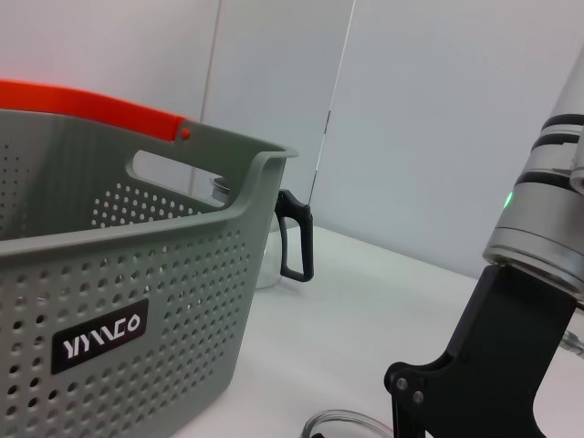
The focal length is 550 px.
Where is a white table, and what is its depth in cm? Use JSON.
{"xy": [366, 318], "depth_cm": 64.6}
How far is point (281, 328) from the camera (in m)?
0.572
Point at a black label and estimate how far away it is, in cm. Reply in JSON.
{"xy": [101, 339], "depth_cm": 27.3}
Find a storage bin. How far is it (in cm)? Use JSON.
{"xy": [138, 301], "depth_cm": 28.8}
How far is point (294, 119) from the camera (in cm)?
89.5
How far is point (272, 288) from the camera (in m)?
0.676
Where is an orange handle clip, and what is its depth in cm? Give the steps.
Location: (92, 101)
Edges: (89, 119), (94, 93)
Size in pixels = sqrt((94 - 89)^2 + (119 - 93)^2) = 26 px
True size: about 2.4 cm
Distance from the camera = focal length * true size / size in pixels = 550 * 2.4 / 26 = 50.8 cm
